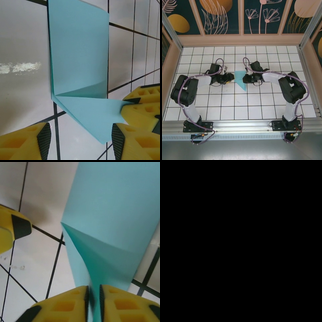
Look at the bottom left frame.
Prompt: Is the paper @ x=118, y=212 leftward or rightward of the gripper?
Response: right

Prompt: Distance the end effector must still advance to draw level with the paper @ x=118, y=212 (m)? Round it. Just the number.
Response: 0.05

